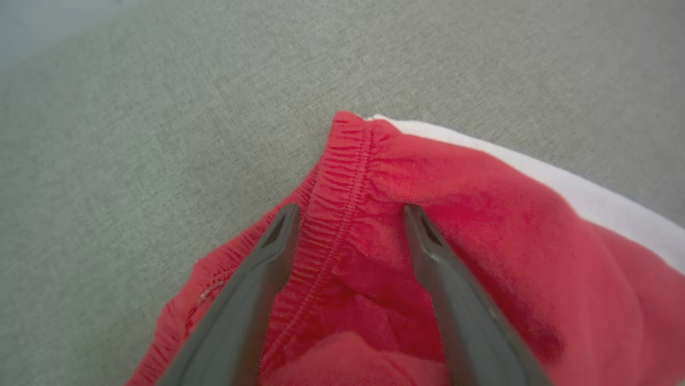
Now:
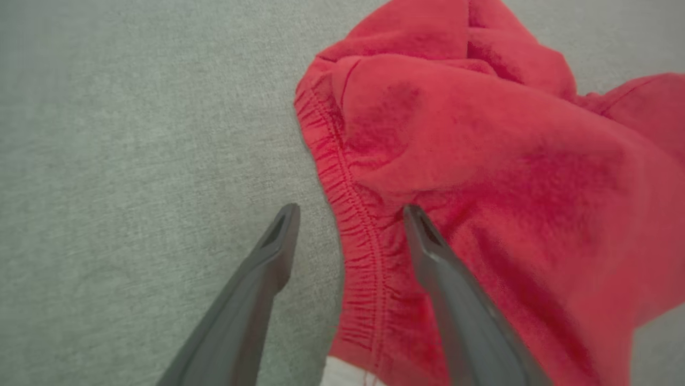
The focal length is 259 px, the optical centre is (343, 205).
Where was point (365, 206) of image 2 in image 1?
moved
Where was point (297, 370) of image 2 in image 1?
out of view
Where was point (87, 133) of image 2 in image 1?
out of view
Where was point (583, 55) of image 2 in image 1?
[451, 106]
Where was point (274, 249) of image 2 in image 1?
on the gripper
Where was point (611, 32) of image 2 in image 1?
[498, 25]
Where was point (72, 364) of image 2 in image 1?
out of view
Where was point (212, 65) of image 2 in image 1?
out of view
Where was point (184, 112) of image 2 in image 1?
out of view
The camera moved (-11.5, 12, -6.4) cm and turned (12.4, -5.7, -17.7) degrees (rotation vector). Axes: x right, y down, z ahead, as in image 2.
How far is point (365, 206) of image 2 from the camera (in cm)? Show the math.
In image 1: it moved, so can't triangulate
Depth by eye ≈ 11.4 cm
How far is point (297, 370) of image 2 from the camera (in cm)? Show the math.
In image 1: out of view, so can't triangulate
Depth by eye ≈ 10.0 cm
